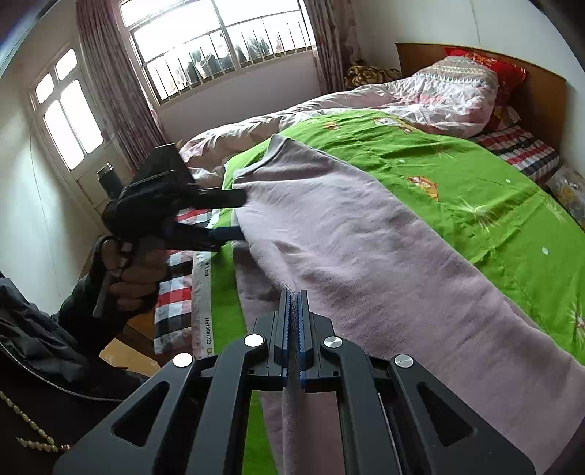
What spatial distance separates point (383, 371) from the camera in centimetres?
6.6

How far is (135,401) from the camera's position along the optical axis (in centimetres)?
4.1

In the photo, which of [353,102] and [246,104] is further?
[246,104]

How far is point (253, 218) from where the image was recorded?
0.948 ft

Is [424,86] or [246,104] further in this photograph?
[246,104]

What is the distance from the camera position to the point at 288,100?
183.5 centimetres

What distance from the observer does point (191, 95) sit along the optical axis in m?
1.565

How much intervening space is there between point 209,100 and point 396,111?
1622mm

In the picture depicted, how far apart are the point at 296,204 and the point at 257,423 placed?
0.249 m

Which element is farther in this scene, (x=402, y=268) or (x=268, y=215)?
(x=268, y=215)

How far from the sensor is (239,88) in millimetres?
1656

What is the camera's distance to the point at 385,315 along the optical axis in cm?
15.8

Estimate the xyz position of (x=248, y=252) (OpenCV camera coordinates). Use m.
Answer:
(-0.052, 0.013, 0.260)

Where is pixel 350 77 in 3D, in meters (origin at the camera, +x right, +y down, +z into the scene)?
(0.493, -1.428, 1.549)

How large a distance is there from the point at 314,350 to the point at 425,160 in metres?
0.383

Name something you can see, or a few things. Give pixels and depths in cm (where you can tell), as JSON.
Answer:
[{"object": "barred window", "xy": [219, 40]}, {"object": "wooden headboard", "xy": [541, 95]}, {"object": "green sheet", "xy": [457, 175], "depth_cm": 28.4}, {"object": "pants", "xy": [366, 256], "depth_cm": 20.3}, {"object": "plaid cloth", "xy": [172, 311], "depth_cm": 48.8}, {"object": "pink quilt", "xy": [402, 95], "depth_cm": 102.4}]

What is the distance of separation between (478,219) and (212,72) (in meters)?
2.249

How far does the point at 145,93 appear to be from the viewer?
1.307 metres
